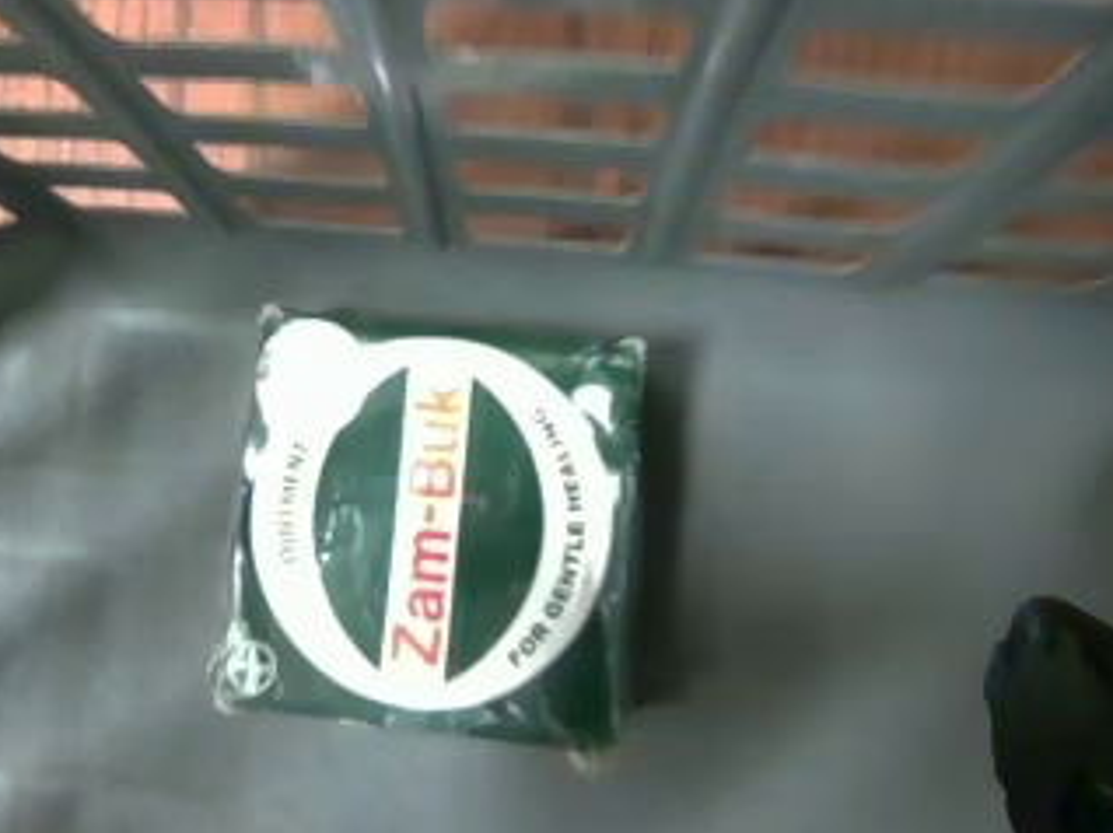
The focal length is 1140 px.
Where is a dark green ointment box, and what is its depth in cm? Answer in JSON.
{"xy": [442, 442], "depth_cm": 17.6}
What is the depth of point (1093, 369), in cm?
18.5
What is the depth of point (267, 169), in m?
0.16
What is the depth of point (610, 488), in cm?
17.4
